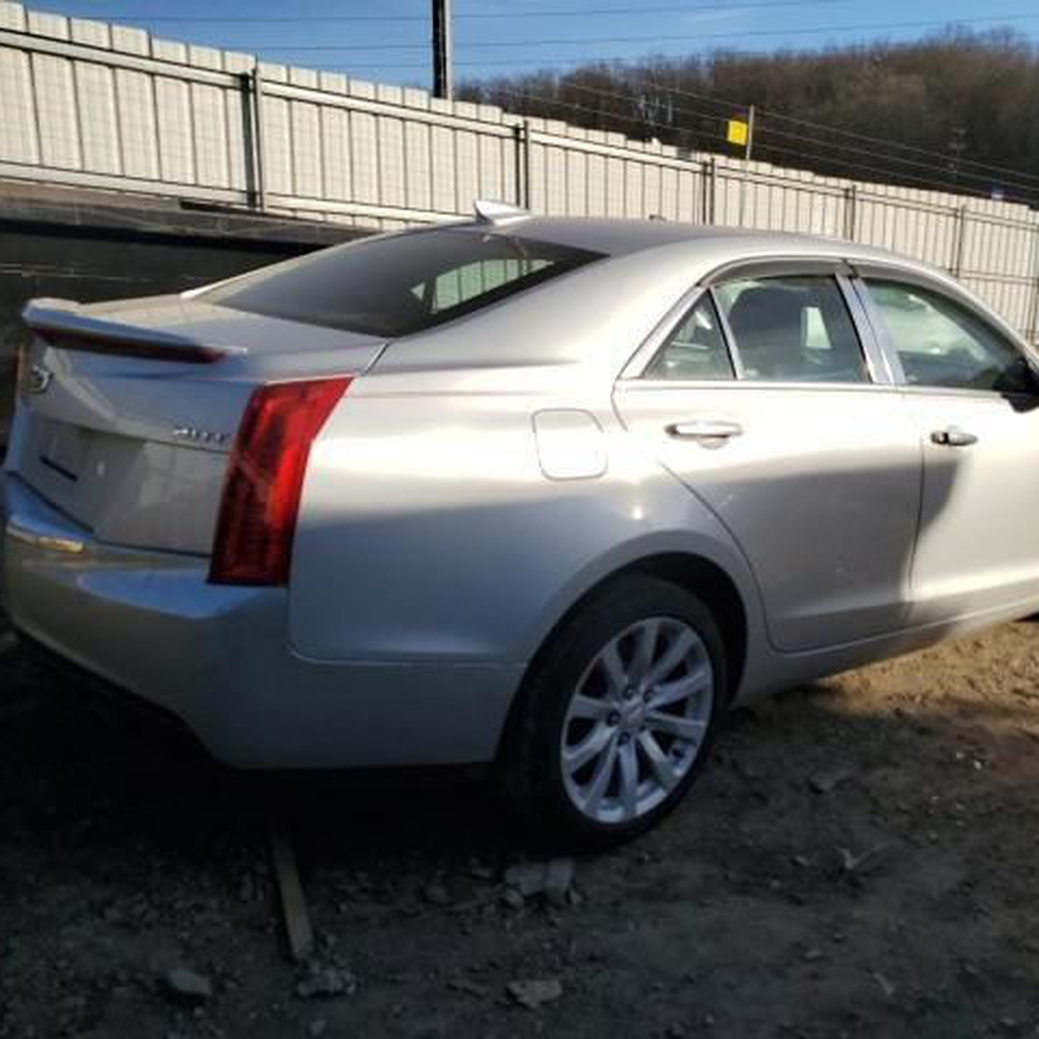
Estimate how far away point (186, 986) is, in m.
2.393
